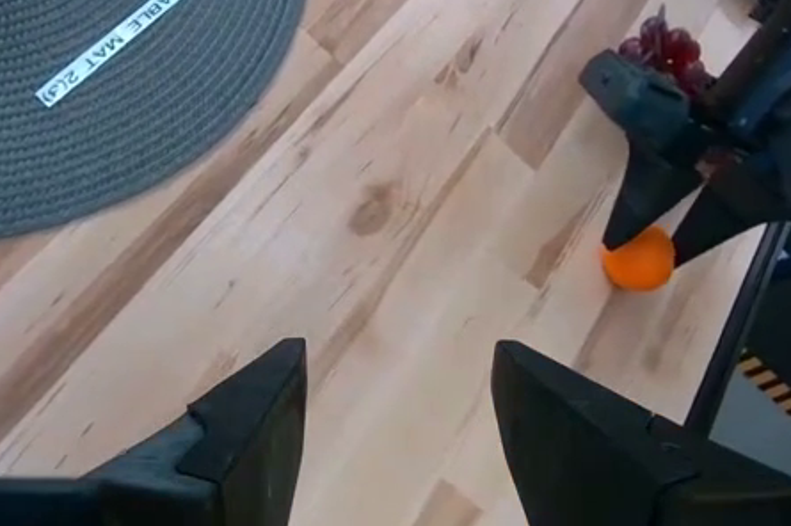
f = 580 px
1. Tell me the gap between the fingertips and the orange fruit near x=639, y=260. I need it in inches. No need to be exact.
11 inches in a straight line.
